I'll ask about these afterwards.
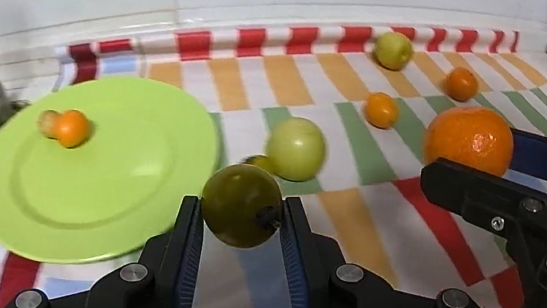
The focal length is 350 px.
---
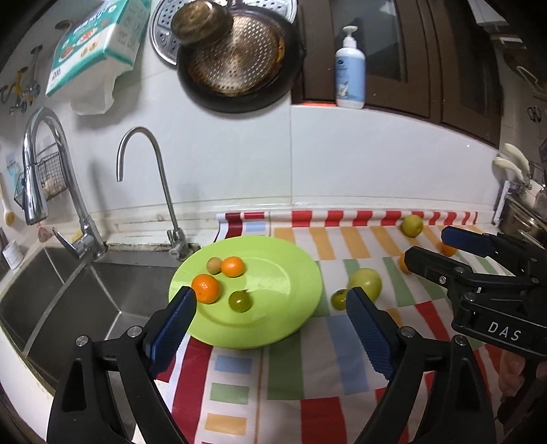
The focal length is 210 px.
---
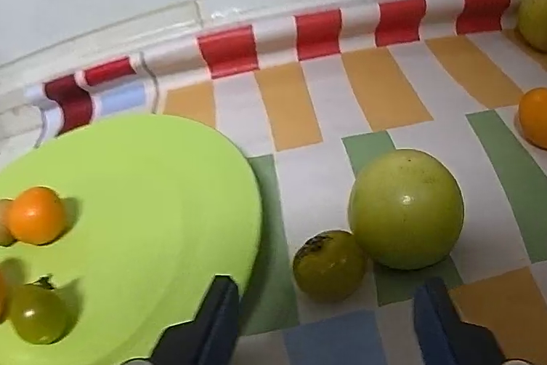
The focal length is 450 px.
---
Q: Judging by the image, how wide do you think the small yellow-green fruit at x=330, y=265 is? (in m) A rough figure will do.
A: The width across the small yellow-green fruit at x=330, y=265 works out to 0.03 m.
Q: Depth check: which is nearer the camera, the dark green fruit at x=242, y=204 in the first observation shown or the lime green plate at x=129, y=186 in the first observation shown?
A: The dark green fruit at x=242, y=204 in the first observation shown and the lime green plate at x=129, y=186 in the first observation shown differ in depth, and the closer of them is the dark green fruit.
